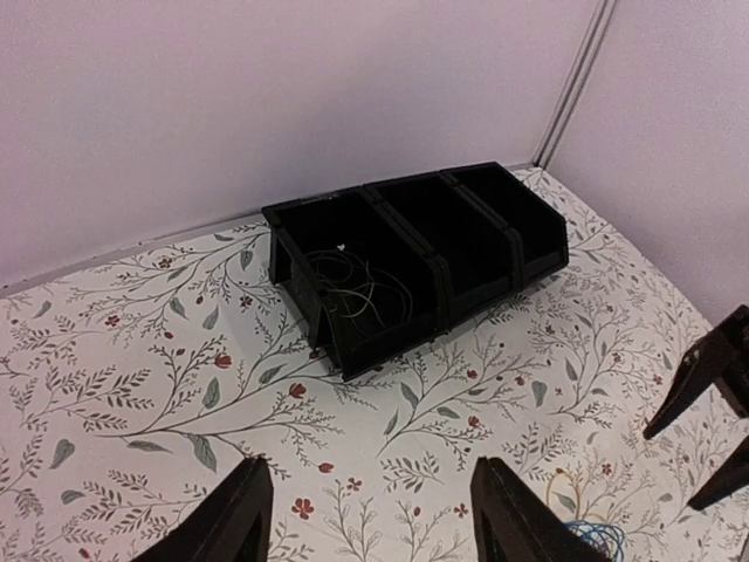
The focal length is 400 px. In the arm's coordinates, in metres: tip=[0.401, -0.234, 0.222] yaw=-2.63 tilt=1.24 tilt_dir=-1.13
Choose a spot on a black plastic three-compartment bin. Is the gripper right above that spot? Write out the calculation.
Black plastic three-compartment bin: at (386, 264)
Spot straight below the gripper: (313, 551)
Error right in the image ≈ 0.054 m
Error up in the image ≈ 0.285 m
Image right, in the arm's axes = (cos(yaw), sin(yaw)) = (cos(-2.63), sin(-2.63)) = (-0.872, -0.490)
Image up, in the arm's axes = (-sin(yaw), cos(yaw)) = (0.490, -0.872)
Move = error right · image right + error up · image up = 0.054 · (-0.872, -0.490) + 0.285 · (0.490, -0.872) = (0.093, -0.275) m
New position = tip + move = (0.401, -0.234) + (0.093, -0.275) = (0.494, -0.509) m
Distance to move = √(0.093² + (-0.275)²) = 0.290 m
Lined up (within 0.02 m)? 0.290 ≥ 0.02, so no
